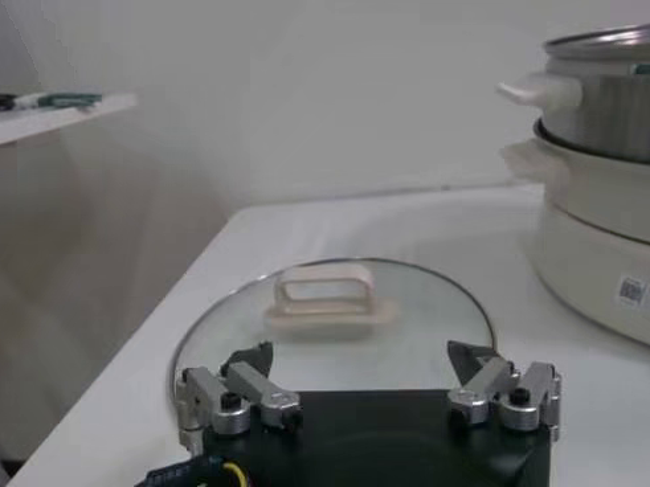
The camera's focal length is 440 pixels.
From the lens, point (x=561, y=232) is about 36.9cm away.
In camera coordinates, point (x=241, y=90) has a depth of 69.6cm.
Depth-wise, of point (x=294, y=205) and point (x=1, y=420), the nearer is point (x=294, y=205).
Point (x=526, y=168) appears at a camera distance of 36.2cm.
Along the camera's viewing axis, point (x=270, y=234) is 65.0cm out.
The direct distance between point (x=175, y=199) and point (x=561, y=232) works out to 64.0cm.
